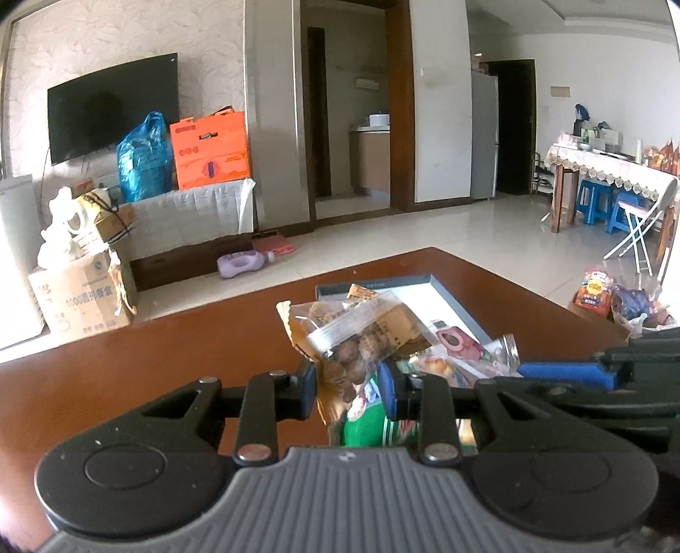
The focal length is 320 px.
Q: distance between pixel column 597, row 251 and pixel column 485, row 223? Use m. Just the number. 1.01
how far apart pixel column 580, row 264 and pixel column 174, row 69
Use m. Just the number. 2.87
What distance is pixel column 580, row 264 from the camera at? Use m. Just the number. 1.66
